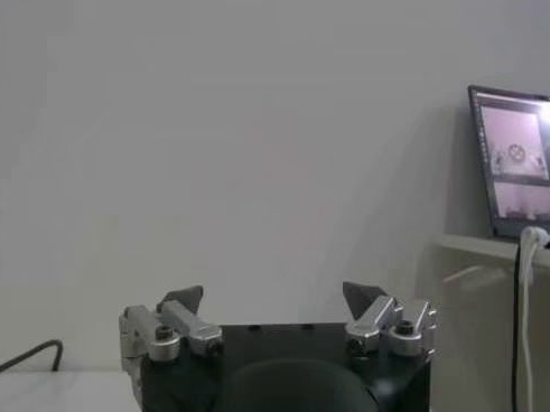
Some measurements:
[request] Give the depth of the spot at pixel (174, 106) relative to the camera. Give it in mm. Answer in a sentence.
[reply] It's roughly 573 mm from the lens.
[request] Tell me by how much the spot at pixel (472, 378) is farther from the camera than the spot at pixel (213, 211). Give it in mm. Tell me briefly.
[reply] Around 123 mm deeper.
[request] What depth does the camera see the spot at pixel (308, 123) at, in mm? Answer in a sentence.
[reply] The camera is 642 mm from the spot at pixel (308, 123).
[request] depth from camera for the spot at pixel (14, 263)
Give it in mm. Tell me briefly.
[reply] 524 mm or so.
